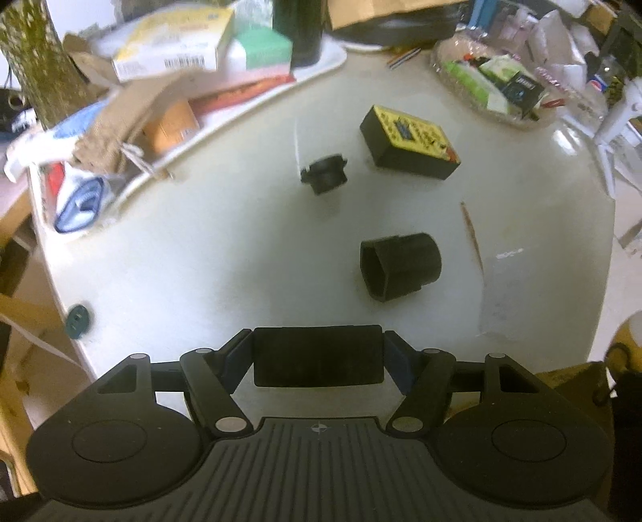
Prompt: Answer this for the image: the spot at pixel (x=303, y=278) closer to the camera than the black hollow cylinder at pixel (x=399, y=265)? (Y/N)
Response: N

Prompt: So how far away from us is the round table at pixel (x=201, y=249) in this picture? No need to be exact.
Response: around 23 cm

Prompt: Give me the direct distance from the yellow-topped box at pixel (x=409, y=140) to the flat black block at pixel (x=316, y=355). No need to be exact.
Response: around 19 cm

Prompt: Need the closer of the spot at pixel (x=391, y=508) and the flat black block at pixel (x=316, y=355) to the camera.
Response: the spot at pixel (x=391, y=508)

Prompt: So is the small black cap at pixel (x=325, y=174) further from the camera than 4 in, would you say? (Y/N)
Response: Y

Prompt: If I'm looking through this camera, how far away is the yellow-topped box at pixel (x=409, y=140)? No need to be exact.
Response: around 23 cm

